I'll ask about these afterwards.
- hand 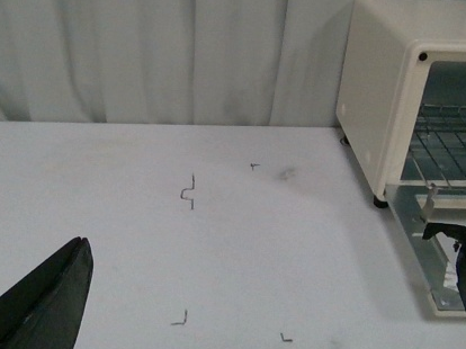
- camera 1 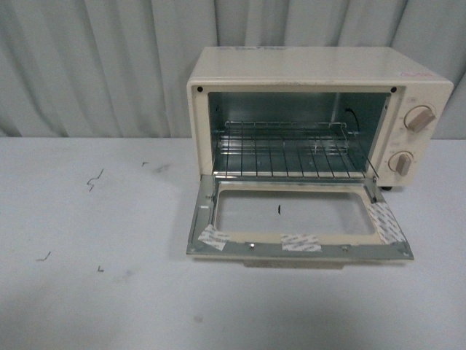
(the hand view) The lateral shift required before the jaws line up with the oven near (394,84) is 15.5 centimeters right.
